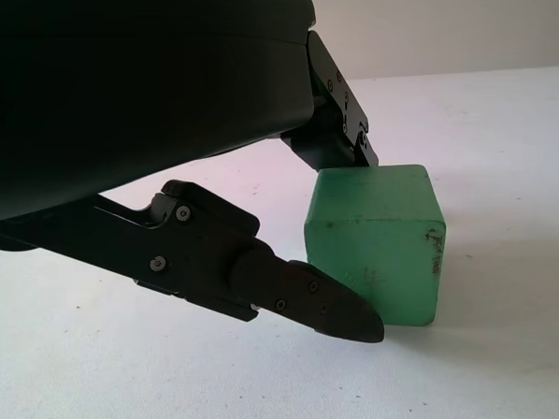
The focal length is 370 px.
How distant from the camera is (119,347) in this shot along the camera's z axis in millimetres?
165

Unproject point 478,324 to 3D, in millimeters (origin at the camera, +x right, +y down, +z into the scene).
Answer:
(84, 48, 154)

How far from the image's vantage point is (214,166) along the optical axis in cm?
34.6

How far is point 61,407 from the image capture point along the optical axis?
144 millimetres

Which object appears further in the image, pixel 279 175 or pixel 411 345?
pixel 279 175

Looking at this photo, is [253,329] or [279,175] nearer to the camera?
[253,329]

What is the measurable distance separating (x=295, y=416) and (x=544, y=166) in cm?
24.2

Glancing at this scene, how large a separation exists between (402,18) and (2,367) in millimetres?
518

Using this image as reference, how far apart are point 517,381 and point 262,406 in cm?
9.3

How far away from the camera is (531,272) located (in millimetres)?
172

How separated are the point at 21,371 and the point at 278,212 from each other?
0.536 feet

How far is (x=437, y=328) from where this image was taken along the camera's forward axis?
0.509 ft

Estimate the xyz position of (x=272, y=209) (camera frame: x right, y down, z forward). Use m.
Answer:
(-0.005, 0.000, 0.264)

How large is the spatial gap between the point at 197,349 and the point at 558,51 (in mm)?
525

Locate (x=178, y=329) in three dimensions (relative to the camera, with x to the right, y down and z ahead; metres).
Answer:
(-0.047, 0.056, 0.172)

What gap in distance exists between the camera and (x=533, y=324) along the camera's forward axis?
150 mm

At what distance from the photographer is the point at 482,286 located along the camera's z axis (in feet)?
0.561

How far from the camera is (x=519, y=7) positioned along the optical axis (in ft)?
1.369

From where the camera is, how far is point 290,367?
0.149m

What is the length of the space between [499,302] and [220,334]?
0.412 ft

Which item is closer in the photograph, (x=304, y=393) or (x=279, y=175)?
(x=304, y=393)
